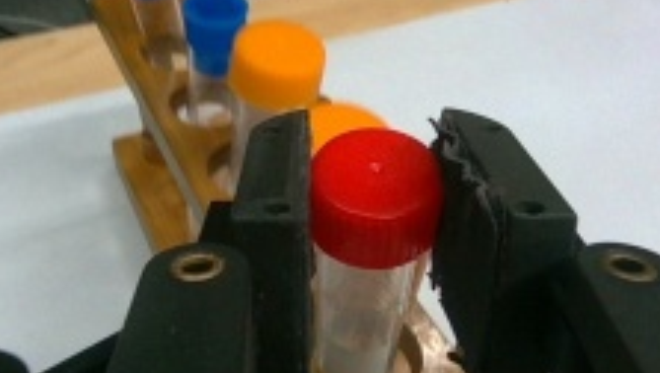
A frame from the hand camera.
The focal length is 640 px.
pixel (x=300, y=13) vs pixel (x=430, y=202) nearer = Pixel (x=430, y=202)
relative depth pixel (x=39, y=25) wrt the wooden rack at (x=149, y=179) = 1.175m
depth to the red-capped tube at (x=374, y=235) = 0.092m
d(pixel (x=300, y=13), pixel (x=430, y=202)) = 0.362m
pixel (x=250, y=48) camera distance = 0.140m
pixel (x=250, y=48)–the red-capped tube at (x=374, y=235) distance = 0.065m
pixel (x=614, y=54) observed depth = 0.397m
pixel (x=587, y=315) or pixel (x=495, y=72) farther away = Pixel (x=495, y=72)
